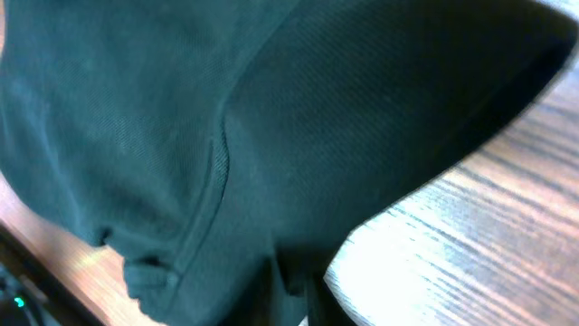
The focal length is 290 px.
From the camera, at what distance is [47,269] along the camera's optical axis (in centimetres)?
36.8

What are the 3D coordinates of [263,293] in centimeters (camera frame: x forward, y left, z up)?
(6.8, 0.5, -3.1)

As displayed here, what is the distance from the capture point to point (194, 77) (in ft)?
0.538

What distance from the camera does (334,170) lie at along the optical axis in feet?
0.374

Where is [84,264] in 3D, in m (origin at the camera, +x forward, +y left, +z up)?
(0.313, 0.218, -0.111)

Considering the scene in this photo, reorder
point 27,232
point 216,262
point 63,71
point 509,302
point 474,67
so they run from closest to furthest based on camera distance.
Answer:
point 474,67, point 509,302, point 216,262, point 63,71, point 27,232

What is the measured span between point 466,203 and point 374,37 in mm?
77

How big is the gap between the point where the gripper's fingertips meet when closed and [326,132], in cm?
5.1

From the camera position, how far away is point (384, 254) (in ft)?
0.475

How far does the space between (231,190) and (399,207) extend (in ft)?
0.284

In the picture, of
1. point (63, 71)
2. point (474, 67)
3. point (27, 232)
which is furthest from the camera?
point (27, 232)

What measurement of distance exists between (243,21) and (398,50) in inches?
3.07

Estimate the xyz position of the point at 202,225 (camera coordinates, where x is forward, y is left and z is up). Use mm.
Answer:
(180, 52, -39)

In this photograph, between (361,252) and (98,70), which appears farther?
(98,70)

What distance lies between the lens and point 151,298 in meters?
0.231

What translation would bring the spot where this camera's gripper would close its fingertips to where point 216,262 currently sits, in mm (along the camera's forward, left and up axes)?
(86, 43, -27)

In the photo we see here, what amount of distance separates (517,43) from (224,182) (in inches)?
5.46

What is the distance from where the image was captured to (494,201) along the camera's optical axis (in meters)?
0.116

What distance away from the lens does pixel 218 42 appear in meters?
0.151

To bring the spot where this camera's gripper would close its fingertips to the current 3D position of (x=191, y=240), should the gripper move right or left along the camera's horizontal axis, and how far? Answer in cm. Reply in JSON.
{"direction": "left", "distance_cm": 6.1}

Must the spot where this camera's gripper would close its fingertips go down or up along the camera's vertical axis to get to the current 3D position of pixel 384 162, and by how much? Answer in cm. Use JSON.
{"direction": "up", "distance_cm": 3.5}

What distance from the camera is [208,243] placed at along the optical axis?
181 mm

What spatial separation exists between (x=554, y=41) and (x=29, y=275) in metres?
0.506

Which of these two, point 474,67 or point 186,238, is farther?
point 186,238

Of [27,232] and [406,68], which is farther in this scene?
[27,232]

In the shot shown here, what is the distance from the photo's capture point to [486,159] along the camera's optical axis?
114mm

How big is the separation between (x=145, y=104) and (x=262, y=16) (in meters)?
0.096
